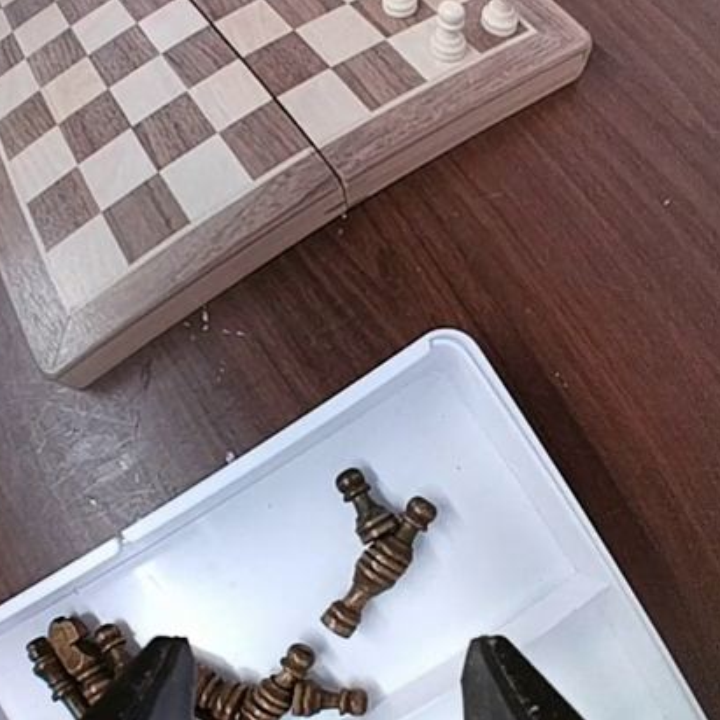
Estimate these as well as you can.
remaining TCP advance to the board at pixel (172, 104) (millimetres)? 205 millimetres.
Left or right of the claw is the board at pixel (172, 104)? Left.
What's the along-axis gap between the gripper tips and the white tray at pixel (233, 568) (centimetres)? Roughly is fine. 10 centimetres.
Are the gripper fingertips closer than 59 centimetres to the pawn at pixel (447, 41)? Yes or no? Yes.
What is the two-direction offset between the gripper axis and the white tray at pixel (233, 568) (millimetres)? 35 millimetres to the left, 76 millimetres down.
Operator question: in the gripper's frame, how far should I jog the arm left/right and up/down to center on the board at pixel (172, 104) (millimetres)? 68 millimetres to the left, 91 millimetres up.
